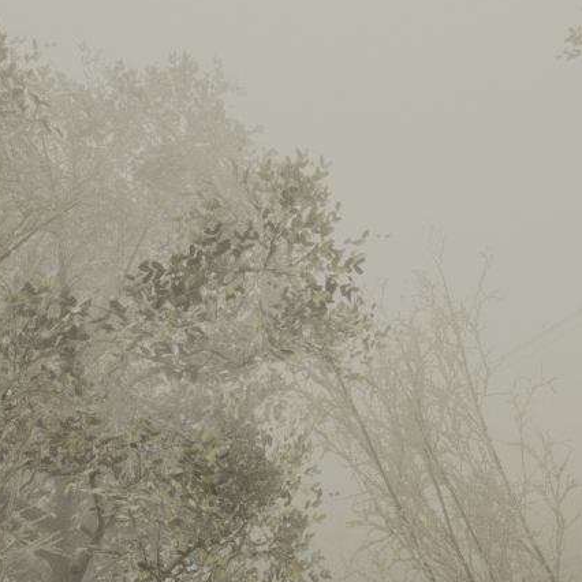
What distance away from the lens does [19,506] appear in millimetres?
8569

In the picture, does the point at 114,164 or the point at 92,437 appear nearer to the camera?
the point at 92,437

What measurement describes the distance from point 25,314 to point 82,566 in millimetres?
5443

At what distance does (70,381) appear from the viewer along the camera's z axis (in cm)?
664

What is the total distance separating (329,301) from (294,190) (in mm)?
1539

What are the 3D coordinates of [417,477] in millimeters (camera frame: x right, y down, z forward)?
(3219, 4687, 10939)

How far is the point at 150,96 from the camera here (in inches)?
388

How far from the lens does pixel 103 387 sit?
694 centimetres

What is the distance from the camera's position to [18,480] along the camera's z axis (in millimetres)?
7152

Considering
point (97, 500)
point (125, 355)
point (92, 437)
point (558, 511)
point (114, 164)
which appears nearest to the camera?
point (92, 437)

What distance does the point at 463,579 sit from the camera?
9440 mm

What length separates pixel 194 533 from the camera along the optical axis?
7.40 metres

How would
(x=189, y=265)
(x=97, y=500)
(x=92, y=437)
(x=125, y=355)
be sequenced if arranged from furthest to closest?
(x=125, y=355) > (x=97, y=500) > (x=92, y=437) > (x=189, y=265)

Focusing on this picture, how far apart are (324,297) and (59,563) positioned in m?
8.04

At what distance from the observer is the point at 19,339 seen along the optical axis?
594 cm

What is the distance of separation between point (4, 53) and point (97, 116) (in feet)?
12.5

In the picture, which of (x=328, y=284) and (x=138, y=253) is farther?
(x=138, y=253)

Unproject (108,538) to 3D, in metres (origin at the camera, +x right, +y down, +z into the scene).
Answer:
(-4.49, 6.13, 11.17)

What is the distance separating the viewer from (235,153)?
11001 millimetres

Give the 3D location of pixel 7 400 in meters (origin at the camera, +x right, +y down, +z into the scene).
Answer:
(-3.27, 1.26, 5.26)

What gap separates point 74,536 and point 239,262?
265 inches

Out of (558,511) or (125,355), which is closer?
(125,355)
